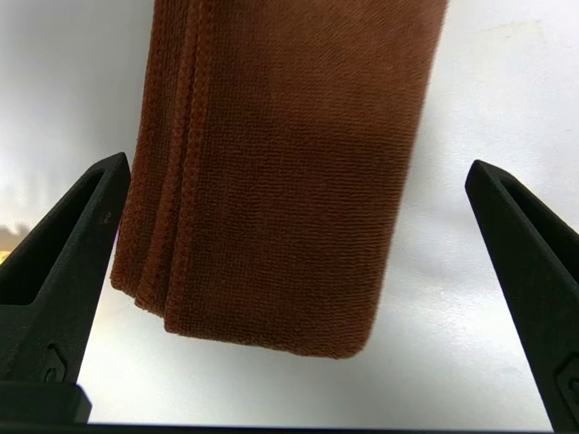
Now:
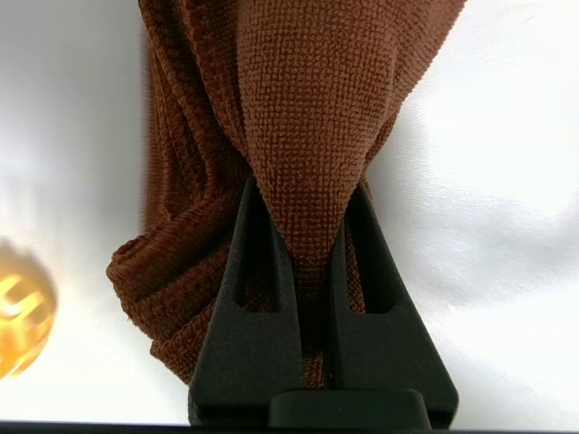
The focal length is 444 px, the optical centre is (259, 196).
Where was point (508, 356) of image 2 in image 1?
[494, 338]
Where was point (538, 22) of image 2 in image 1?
[516, 39]
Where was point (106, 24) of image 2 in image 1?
[136, 40]
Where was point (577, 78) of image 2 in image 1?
[551, 88]
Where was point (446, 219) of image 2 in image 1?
[436, 214]
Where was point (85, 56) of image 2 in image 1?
[117, 68]
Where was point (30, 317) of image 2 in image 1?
hidden
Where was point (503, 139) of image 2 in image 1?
[486, 142]
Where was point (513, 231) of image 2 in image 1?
hidden
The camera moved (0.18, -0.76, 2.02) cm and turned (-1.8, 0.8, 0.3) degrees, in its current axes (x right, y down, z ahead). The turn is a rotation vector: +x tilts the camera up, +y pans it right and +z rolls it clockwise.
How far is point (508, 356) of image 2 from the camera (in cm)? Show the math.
Same point in image 1: (494, 338)
Lens distortion: small
Corrected for the turn = (494, 338) rotated by (1.8, -0.8, -0.3) degrees = (485, 321)
Shift in y = 321 - 356 = -35 px
Pixels from centre = 321 - 196 = 125 px
Depth = (focal length * move down - pixels from centre * move ahead) / shift = (444 * (-0.76) - 125 * 2.02) / (-35) = (-337.44 - 252.5) / (-35) = -589.94 / (-35) = 16.9 cm
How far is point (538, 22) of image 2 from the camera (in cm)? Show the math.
Same point in image 1: (516, 39)
Lens distortion: small
Corrected for the turn = (516, 39) rotated by (1.8, -0.8, -0.3) degrees = (510, 23)
Shift in x = 510 - 538 = -28 px
Pixels from centre = 510 - 259 = 251 px
Depth = (focal length * move right - pixels from centre * move ahead) / shift = (444 * 0.18 - 251 * 2.02) / (-28) = (79.92 - 507.02) / (-28) = -427.1 / (-28) = 15.3 cm
